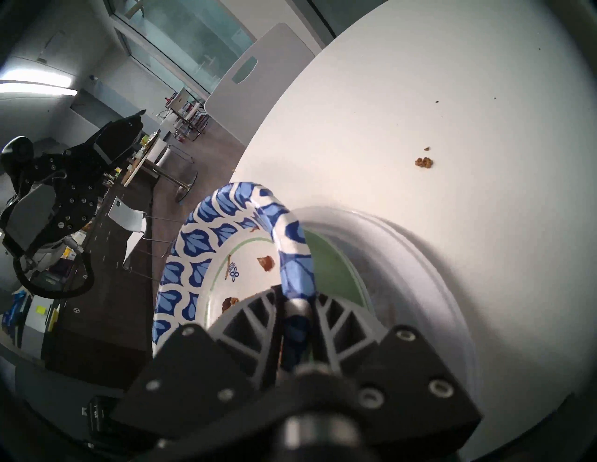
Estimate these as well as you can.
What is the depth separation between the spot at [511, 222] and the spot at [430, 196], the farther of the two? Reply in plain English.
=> Compared with the spot at [511, 222], the spot at [430, 196] is farther from the lens by 4.0 cm.
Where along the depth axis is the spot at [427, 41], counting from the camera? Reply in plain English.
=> The range from the camera to the spot at [427, 41] is 22.7 cm.
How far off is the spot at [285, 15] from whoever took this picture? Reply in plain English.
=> The z-distance from the camera to the spot at [285, 15] is 83.3 cm.
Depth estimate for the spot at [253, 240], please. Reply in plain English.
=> In camera coordinates, the spot at [253, 240] has a depth of 17.5 cm.
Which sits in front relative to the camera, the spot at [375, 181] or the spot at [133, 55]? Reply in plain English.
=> Checking the spot at [375, 181] against the spot at [133, 55], the one with less depth is the spot at [375, 181].
